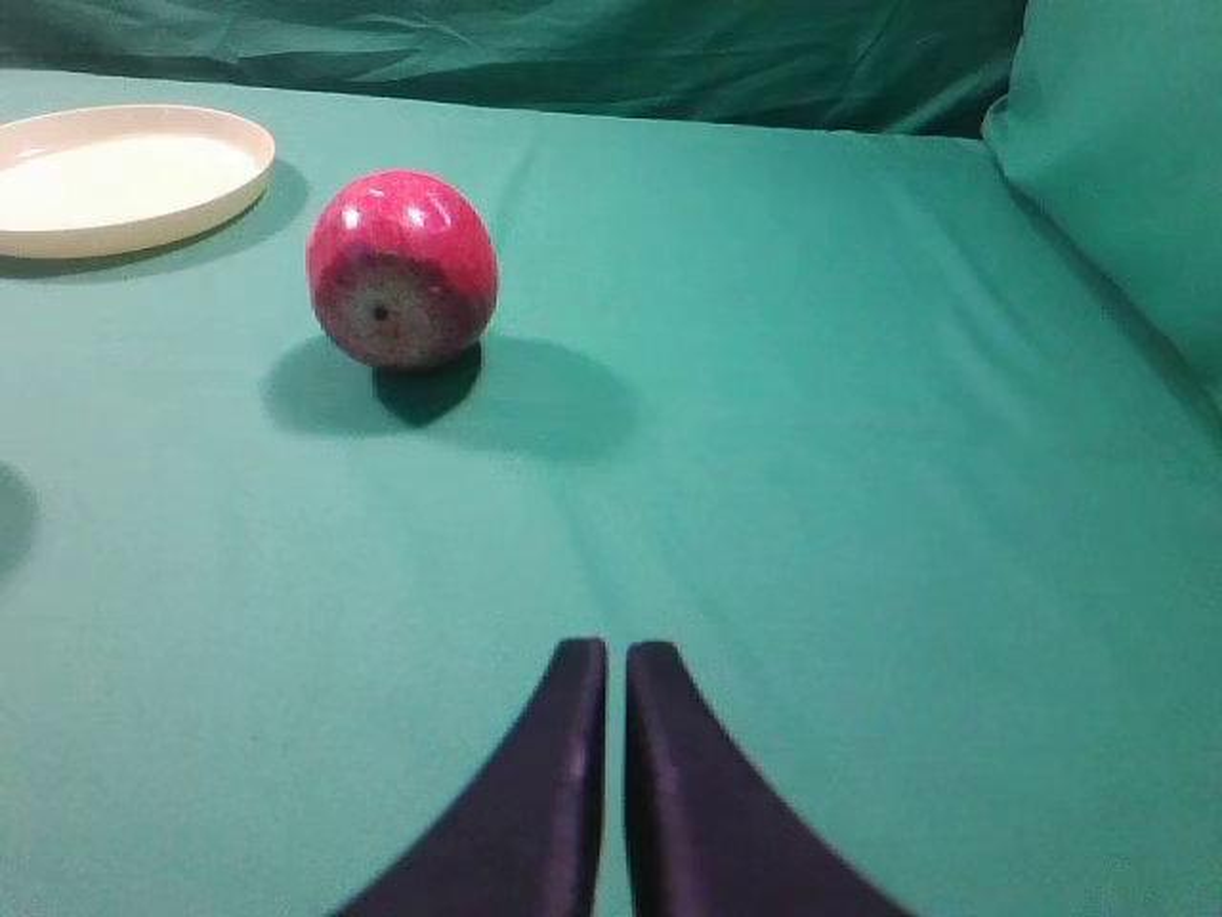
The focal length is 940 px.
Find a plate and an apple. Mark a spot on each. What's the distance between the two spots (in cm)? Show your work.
Plate: pixel (125, 180), depth ≈ 55.2 cm
Apple: pixel (400, 268), depth ≈ 36.2 cm
Gap across the image ≈ 21.8 cm
Depth gap = 55.2 - 36.2 = 19.0 cm
Distance = √(gap across the image² + depth gap²) = √(21.8² + 19.0²) = 28.9 cm
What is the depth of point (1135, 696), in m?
0.285
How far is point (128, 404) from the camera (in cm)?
38.7
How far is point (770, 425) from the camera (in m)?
0.387
